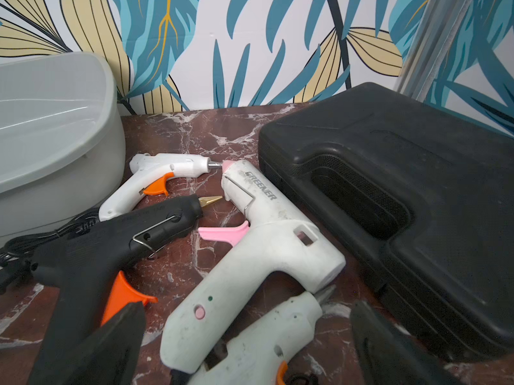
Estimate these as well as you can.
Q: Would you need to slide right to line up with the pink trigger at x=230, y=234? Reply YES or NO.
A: NO
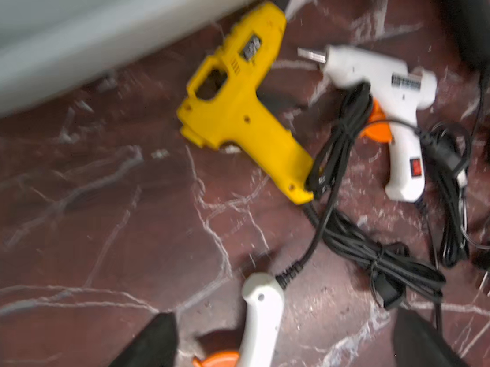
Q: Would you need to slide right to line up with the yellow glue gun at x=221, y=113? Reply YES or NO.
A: NO
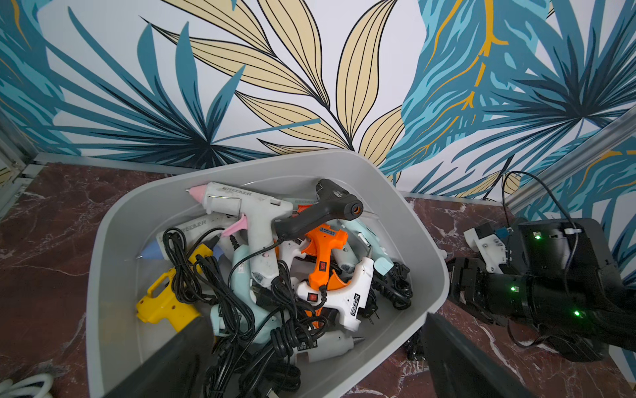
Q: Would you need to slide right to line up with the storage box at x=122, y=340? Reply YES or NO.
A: NO
